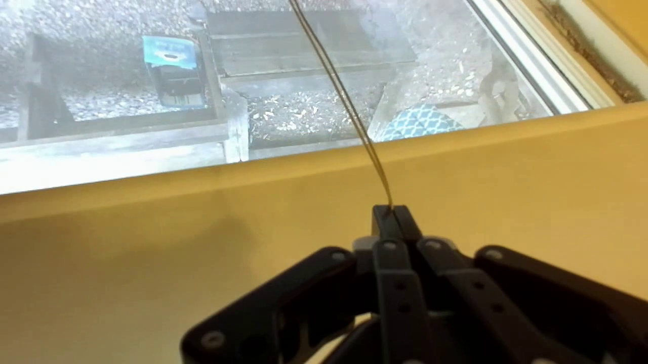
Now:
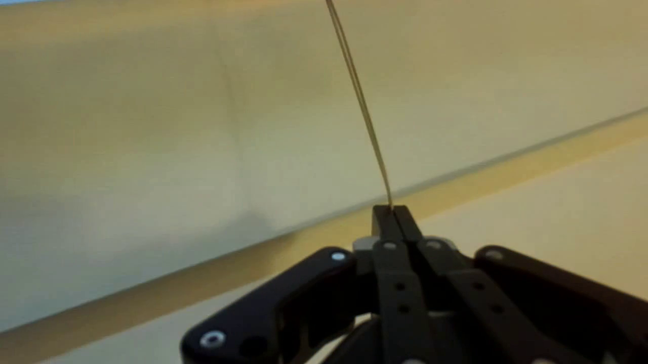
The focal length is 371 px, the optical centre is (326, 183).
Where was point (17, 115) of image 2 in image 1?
[32, 299]
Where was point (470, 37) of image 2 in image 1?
[513, 209]
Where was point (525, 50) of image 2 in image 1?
[572, 224]
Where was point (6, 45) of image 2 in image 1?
[37, 217]
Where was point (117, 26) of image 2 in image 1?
[152, 194]
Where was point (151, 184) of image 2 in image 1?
out of view
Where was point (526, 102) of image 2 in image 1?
hidden
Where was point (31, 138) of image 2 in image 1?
[40, 330]
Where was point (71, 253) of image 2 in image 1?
out of view
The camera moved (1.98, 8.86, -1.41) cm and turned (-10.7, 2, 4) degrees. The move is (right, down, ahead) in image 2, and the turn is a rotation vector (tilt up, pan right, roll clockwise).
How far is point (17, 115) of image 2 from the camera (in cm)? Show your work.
Match in image 1: (32, 299)
Lens distortion: small
With the camera's turn undone = (32, 299) rotated by (10.7, -2, -4) degrees = (31, 248)
Parallax in y = 248 - 115 = 133 px
Pixels from centre = 248 - 183 = 65 px
Depth = (focal length × move down - pixels from centre × move ahead) / parallax = (371 × 8.86 - 65 × (-1.41)) / 133 = (3287.06 - (-91.65)) / 133 = 3378.71 / 133 = 25.4 cm
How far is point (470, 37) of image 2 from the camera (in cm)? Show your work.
Match in image 1: (513, 209)
Lens distortion: small
With the camera's turn undone = (513, 209) rotated by (10.7, -2, -4) degrees = (497, 127)
Parallax in y = 127 - 37 = 90 px
Pixels from centre = 127 - 183 = -56 px
Depth = (focal length × move down - pixels from centre × move ahead) / parallax = (371 × 8.86 - (-56) × (-1.41)) / 90 = (3287.06 - 78.96) / 90 = 3208.1 / 90 = 35.6 cm
